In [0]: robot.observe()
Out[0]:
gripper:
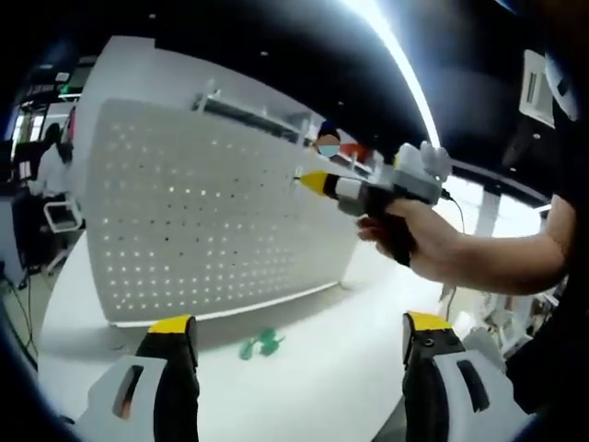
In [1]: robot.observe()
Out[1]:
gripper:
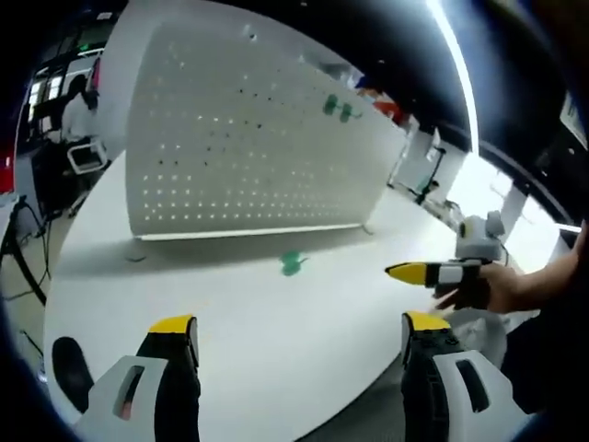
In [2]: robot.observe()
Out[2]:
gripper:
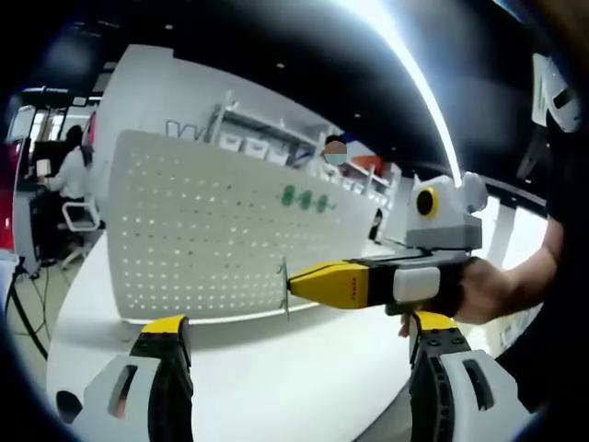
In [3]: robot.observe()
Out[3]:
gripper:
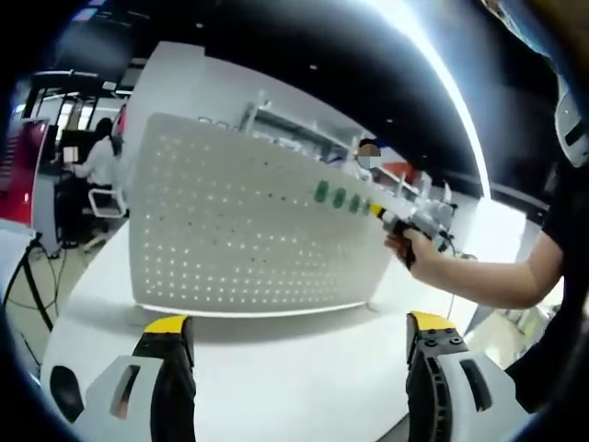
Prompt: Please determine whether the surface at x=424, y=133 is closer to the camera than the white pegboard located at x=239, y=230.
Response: no

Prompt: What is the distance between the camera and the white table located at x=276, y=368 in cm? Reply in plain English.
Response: It's roughly 29.3 cm from the lens.

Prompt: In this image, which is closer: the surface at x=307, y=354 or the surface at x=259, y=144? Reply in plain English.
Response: The closer one is the surface at x=259, y=144.

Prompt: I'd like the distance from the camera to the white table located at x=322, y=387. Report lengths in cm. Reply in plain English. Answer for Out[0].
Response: Somewhere near 25.0 cm.

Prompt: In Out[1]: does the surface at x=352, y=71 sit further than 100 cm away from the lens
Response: yes

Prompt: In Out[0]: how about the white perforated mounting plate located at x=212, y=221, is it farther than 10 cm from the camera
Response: yes

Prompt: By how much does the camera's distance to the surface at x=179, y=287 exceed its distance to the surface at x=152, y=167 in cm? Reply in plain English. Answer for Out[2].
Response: It's 8.4 cm deeper.

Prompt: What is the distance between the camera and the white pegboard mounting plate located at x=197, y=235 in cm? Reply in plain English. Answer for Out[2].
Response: It's about 31.7 cm away.

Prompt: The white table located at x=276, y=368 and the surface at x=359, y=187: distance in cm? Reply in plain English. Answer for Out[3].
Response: 42.5 cm

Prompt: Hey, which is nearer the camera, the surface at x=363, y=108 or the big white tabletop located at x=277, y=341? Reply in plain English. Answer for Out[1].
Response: the big white tabletop located at x=277, y=341

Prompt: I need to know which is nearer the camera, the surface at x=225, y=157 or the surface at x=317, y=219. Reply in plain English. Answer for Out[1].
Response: The surface at x=225, y=157.

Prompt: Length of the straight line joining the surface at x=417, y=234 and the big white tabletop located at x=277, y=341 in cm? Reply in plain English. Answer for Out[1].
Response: ~93.2 cm

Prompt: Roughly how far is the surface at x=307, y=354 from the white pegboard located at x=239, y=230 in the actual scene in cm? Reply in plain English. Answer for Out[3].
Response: It comes to 29.3 cm.

